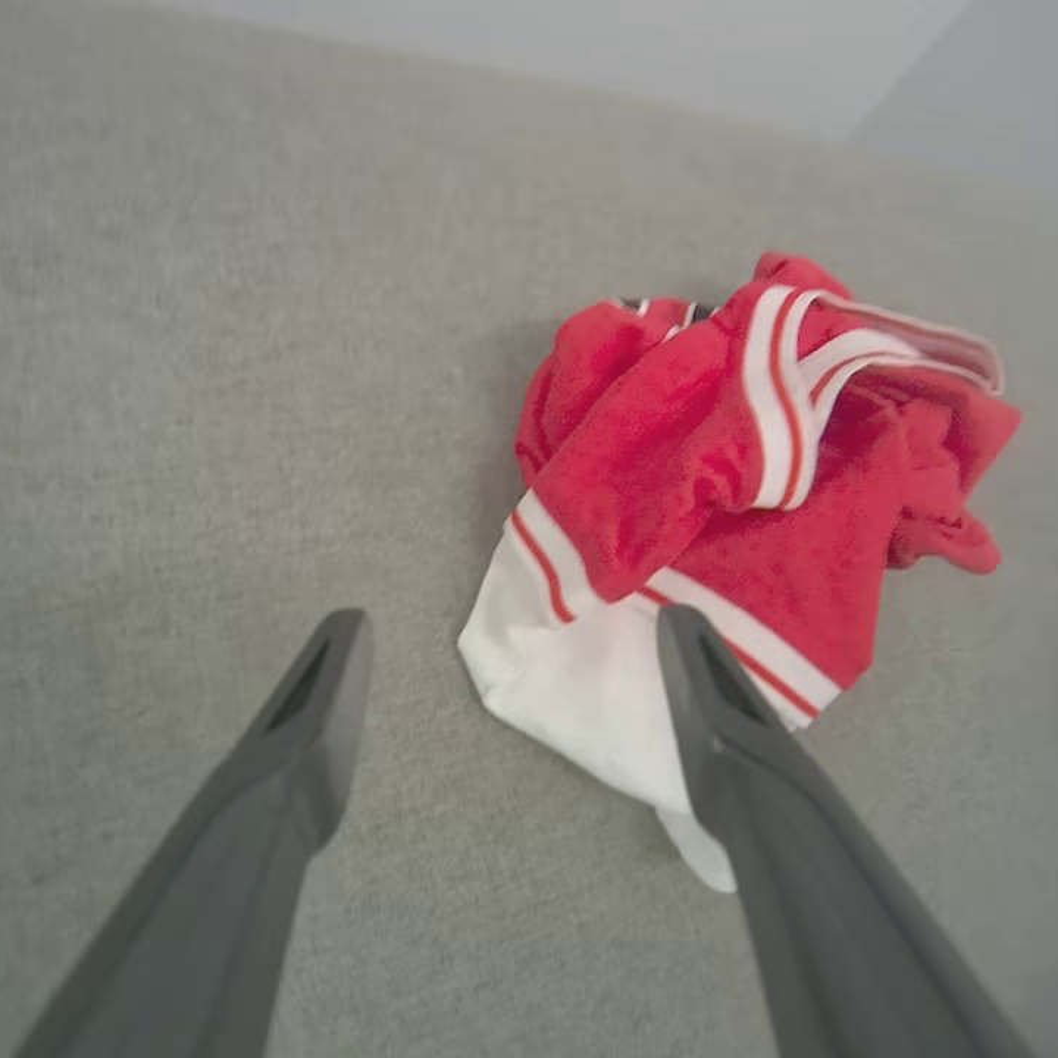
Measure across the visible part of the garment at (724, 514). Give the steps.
True span ~ 18.6 cm
Edge pixels: (545, 742), (884, 312)
Span in the image = sqrt((884 - 545)**2 + (742 - 312)**2) = 548 px
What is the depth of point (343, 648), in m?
0.092
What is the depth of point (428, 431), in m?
0.248
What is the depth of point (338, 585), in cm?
21.7
